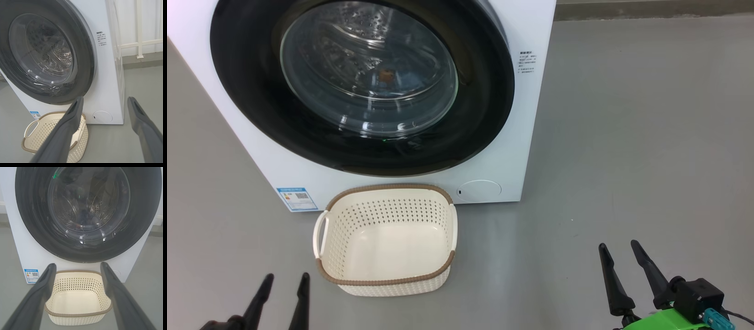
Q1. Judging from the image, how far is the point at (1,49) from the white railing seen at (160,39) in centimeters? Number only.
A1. 124.5

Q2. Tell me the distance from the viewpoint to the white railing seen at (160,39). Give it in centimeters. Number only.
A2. 97.9

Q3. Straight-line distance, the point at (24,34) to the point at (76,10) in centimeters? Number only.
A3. 26.9

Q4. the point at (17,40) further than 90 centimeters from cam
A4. no

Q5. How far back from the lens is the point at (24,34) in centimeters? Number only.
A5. 51.0

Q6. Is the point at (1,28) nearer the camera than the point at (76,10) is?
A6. no

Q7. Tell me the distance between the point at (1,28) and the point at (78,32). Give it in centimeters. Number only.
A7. 32.9

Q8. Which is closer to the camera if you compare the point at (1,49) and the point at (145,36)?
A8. point at (1,49)

